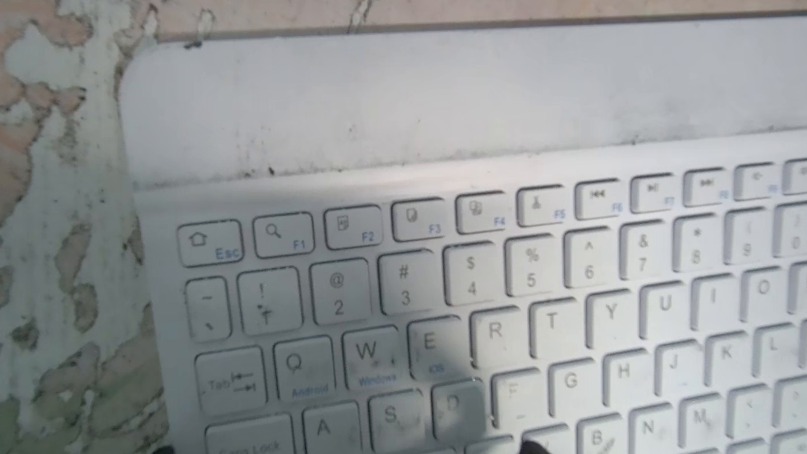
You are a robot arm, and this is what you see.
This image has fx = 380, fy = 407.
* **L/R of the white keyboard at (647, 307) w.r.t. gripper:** right
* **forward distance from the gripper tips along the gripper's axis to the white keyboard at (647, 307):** 2.3 centimetres
